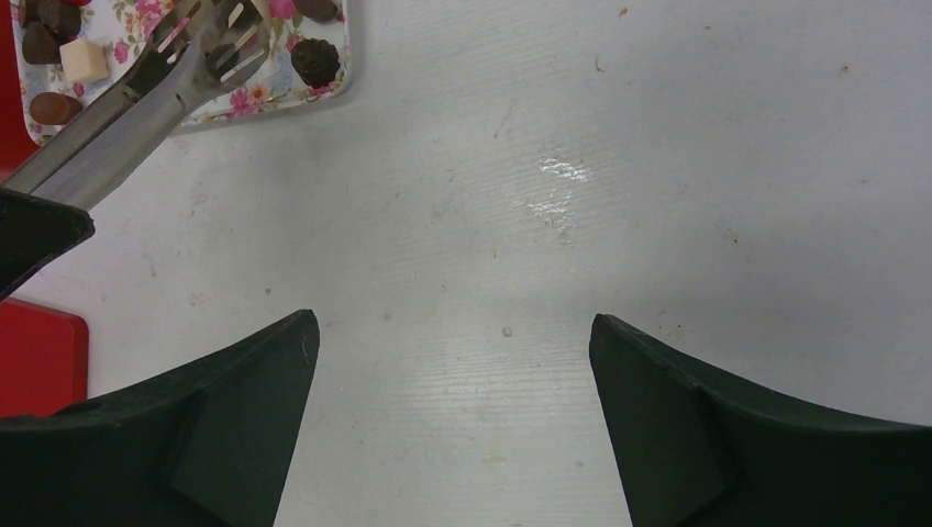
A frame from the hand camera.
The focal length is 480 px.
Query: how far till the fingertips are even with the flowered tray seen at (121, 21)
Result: approximately 0.281 m
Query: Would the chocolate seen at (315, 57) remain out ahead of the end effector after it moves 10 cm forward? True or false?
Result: true
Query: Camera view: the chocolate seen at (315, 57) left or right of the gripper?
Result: left
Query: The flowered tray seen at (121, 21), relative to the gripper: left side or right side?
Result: left
